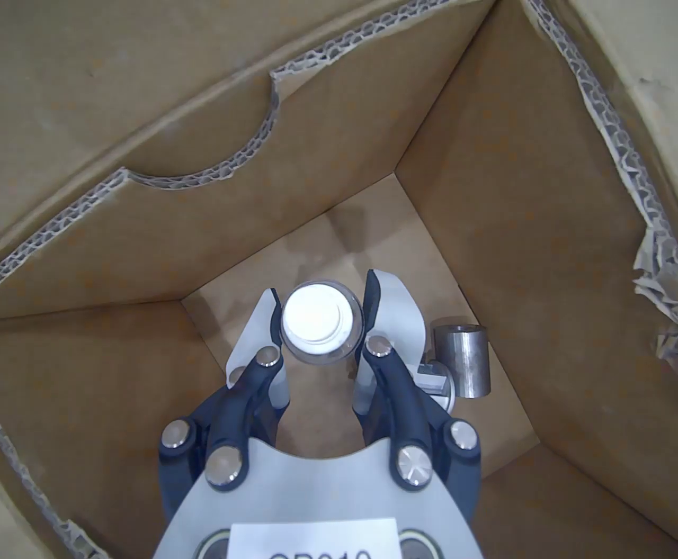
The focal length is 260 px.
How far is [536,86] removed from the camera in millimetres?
85

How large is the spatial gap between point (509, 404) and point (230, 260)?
0.938 feet

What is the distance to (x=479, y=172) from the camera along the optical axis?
134mm

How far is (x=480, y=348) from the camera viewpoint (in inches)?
7.70

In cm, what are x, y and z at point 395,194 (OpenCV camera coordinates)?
(5.7, -7.8, 23.2)

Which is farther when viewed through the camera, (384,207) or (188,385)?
(384,207)

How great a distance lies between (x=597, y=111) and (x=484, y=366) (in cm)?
17.8

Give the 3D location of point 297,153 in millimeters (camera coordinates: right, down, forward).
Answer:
(-17, -58, 116)

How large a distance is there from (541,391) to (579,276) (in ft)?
0.43

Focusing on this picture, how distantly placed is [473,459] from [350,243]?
0.616ft

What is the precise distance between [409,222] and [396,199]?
24 millimetres

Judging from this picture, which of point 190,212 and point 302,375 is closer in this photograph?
point 190,212

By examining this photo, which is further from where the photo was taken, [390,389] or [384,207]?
[384,207]

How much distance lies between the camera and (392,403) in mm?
73

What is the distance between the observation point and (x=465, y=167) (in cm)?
14.2

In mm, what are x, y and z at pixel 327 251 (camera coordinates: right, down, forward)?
(-6, -25, 233)

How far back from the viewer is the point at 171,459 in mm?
67

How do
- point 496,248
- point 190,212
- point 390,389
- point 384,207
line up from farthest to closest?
point 384,207, point 496,248, point 190,212, point 390,389

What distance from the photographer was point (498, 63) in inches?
3.65

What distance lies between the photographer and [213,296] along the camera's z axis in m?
0.23

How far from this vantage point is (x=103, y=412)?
118 mm

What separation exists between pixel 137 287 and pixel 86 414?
0.236ft

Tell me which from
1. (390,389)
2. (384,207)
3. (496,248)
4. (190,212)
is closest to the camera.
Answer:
(390,389)
